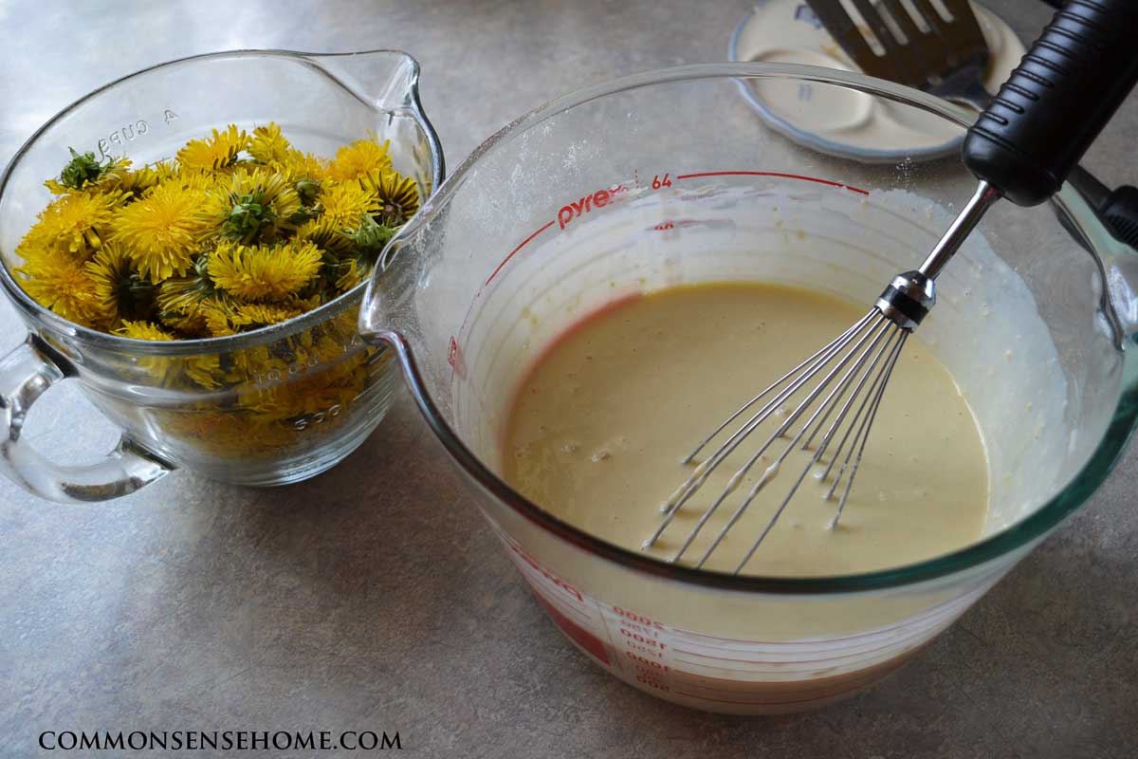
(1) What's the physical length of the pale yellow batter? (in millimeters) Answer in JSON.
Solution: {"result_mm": 162}
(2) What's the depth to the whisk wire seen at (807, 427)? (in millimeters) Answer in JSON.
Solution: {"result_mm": 470}
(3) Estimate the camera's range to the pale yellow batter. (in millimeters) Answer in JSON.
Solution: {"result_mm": 522}
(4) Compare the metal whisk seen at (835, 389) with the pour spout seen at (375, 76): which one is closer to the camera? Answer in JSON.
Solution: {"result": "metal whisk"}
